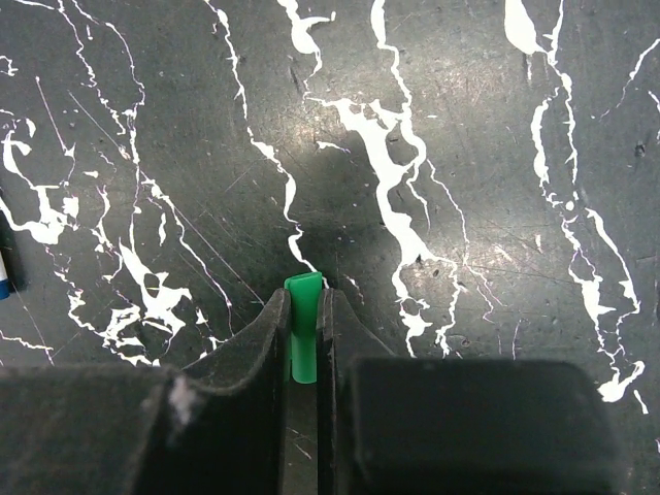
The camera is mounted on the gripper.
sensor-to-point at (461,301) distance: 15.1 centimetres
the point at (488,328) camera depth: 15.2 centimetres
sensor-to-point at (420,17) distance: 13.0 centimetres
the point at (24,48) distance to camera: 13.9 centimetres
depth of the point at (448,25): 13.0 centimetres
